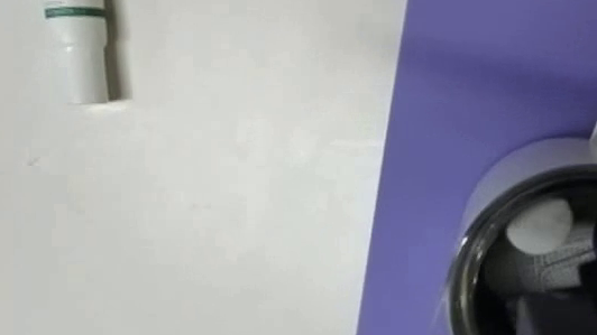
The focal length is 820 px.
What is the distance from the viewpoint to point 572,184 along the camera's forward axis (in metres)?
0.236

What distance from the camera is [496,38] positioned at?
1.081ft

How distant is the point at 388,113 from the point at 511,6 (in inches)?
2.57

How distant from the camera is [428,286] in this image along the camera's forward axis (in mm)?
350

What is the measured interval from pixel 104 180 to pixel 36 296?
0.067 meters

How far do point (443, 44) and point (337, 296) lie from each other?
0.388 ft

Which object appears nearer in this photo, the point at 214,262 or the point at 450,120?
the point at 450,120

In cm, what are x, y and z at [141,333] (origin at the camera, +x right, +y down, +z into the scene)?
(-7.1, 7.7, 38.7)

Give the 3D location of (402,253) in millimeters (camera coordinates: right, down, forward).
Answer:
(45, 37, 351)

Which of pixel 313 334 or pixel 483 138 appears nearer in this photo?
pixel 483 138

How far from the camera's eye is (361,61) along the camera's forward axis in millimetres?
346

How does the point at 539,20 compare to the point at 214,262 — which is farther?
the point at 214,262

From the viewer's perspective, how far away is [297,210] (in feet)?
1.185

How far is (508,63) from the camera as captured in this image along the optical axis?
33.0cm

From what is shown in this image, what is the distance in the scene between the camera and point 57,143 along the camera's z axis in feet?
1.256

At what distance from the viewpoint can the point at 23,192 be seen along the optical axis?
0.390 metres

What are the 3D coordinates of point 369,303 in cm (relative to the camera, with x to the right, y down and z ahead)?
(3.1, 6.0, 35.7)

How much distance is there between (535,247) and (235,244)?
0.161m

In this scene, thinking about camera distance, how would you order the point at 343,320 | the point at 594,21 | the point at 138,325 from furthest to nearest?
the point at 138,325 → the point at 343,320 → the point at 594,21

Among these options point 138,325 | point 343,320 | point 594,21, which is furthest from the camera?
point 138,325

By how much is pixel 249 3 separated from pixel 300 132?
56 mm

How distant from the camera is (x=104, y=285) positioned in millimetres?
388

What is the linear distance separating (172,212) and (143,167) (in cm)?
2.3
